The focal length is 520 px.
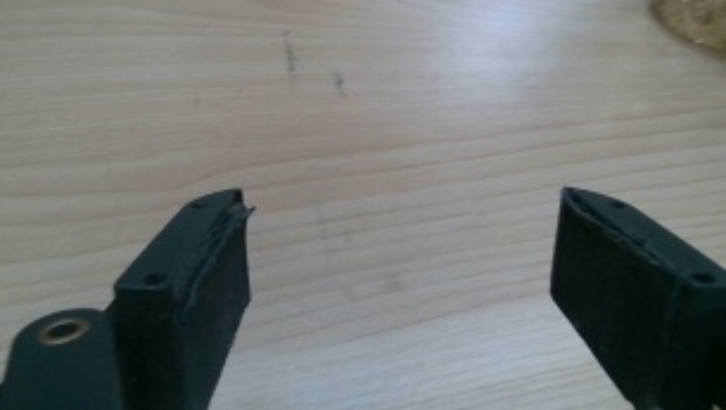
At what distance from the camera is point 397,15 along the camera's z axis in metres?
0.271

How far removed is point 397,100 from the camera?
23.5 cm

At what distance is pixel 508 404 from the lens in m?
0.164

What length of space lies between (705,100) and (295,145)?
0.213 metres

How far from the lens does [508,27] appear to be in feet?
0.916

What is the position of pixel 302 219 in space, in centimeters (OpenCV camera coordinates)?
(-2.3, 0.5, 19.2)

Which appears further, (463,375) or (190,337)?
(463,375)

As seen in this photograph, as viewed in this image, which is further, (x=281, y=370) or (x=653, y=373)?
(x=281, y=370)

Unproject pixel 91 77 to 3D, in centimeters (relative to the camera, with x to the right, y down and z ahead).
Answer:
(-11.8, -5.5, 21.8)

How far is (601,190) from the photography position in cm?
22.1

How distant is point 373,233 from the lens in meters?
0.193

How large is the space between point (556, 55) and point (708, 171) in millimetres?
91

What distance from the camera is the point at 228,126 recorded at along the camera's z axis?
21.2cm

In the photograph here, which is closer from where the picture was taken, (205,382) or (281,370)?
(205,382)

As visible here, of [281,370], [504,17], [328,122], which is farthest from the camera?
[504,17]

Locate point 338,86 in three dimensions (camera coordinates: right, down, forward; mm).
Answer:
(-11, -54, 235)

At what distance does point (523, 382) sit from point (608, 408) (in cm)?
2.8

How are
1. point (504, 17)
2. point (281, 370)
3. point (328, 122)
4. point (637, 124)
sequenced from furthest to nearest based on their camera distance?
point (504, 17) → point (637, 124) → point (328, 122) → point (281, 370)

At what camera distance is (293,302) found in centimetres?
17.3

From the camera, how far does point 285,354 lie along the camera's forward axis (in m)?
0.163

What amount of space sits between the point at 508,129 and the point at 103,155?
0.564ft

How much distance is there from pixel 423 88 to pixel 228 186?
4.07 inches

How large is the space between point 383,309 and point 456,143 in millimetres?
86
